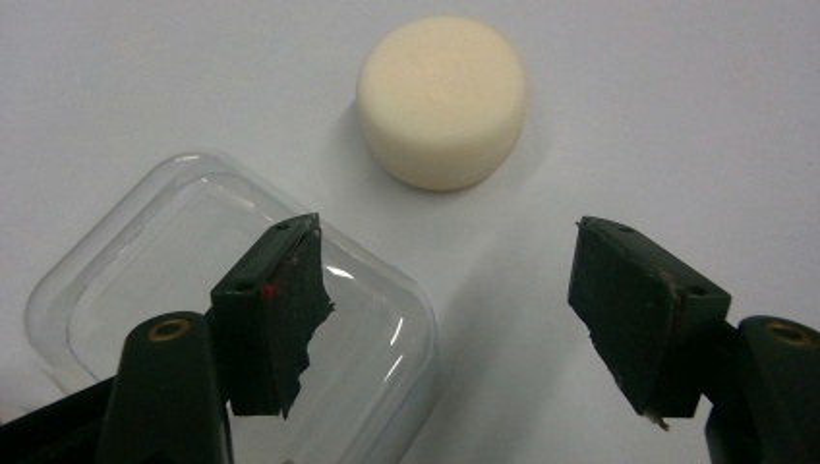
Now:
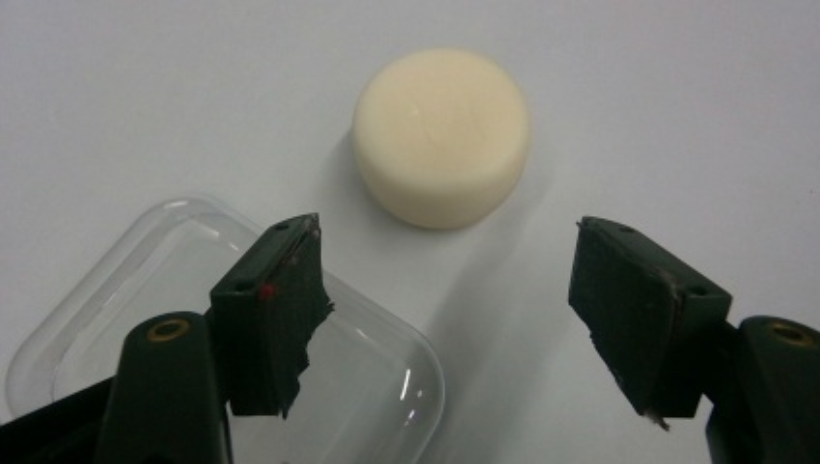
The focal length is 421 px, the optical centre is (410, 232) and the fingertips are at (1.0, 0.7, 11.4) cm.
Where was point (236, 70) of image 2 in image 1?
[250, 42]
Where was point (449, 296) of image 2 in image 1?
[447, 255]
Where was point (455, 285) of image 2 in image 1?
[454, 246]
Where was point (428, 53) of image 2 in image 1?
[430, 19]
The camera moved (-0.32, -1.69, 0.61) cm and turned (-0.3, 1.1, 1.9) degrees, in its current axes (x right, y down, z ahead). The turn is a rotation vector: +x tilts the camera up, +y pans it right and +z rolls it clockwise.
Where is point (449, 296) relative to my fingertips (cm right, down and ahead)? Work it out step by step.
Same point in image 1: (447, 255)
Lens distortion: small
Without the rotation = (447, 255) rotated by (0.3, -1.1, -1.9) degrees = (440, 252)
Disparity in y = 252 - 296 = -44 px
Pixels from centre = 252 - 232 = 20 px
Depth = (focal length * move down - pixels from centre * move ahead) / disparity = (421 * (-1.69) - 20 * 0.61) / (-44) = (-711.49 - 12.2) / (-44) = -723.69 / (-44) = 16.4 cm
Right of the camera = (x - centre x) * depth / focal length = (449 - 410) * 16.4 / 421 = 1.5 cm
Down from the camera = (y - centre y) * depth / focal length = (296 - 232) * 16.4 / 421 = 2.5 cm
Offset = (right, down, depth) - fingertips = (1.5, 2.5, 16.4) - (1.0, 0.7, 11.4) = (0.5, 1.8, 5.0) cm
Between the fingers? no
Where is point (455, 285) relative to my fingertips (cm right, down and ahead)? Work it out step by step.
Same point in image 1: (454, 246)
Lens distortion: small
Without the rotation = (454, 246) rotated by (0.3, -1.1, -1.9) degrees = (446, 242)
Disparity in y = 242 - 285 = -43 px
Pixels from centre = 242 - 232 = 10 px
Depth = (focal length * move down - pixels from centre * move ahead) / disparity = (421 * (-1.69) - 10 * 0.61) / (-43) = (-711.49 - 6.1) / (-43) = -717.59 / (-43) = 16.7 cm
Right of the camera = (x - centre x) * depth / focal length = (455 - 410) * 16.7 / 421 = 1.8 cm
Down from the camera = (y - centre y) * depth / focal length = (285 - 232) * 16.7 / 421 = 2.1 cm
Offset = (right, down, depth) - fingertips = (1.8, 2.1, 16.7) - (1.0, 0.7, 11.4) = (0.8, 1.4, 5.3) cm
Between the fingers? no
